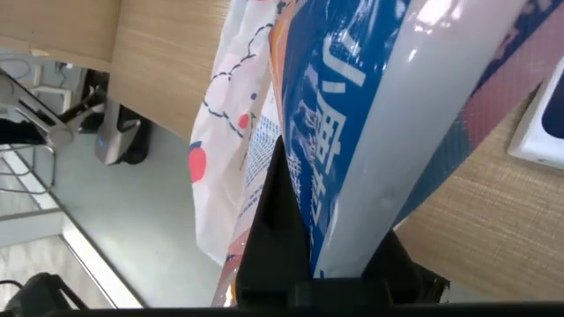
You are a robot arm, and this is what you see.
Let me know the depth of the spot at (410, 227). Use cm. The spot at (410, 227) sits about 25.5 centimeters away.
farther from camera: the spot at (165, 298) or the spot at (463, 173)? It's the spot at (165, 298).
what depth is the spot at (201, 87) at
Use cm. The camera is 32.9 centimeters from the spot at (201, 87).
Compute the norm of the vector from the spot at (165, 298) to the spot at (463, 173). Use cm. That's roughly 178.0 centimeters.
